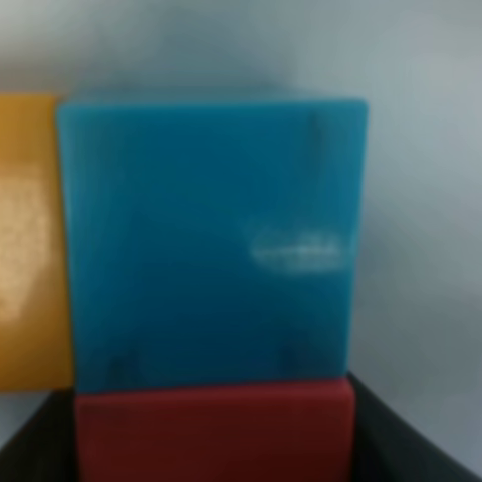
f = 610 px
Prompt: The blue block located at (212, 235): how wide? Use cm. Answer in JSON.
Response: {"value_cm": 4.1}

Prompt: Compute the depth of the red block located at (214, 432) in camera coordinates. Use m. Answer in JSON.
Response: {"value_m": 0.091}

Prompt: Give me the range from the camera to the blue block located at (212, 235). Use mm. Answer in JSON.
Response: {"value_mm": 86}

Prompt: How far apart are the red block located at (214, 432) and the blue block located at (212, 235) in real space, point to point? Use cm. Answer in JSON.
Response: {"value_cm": 3.0}

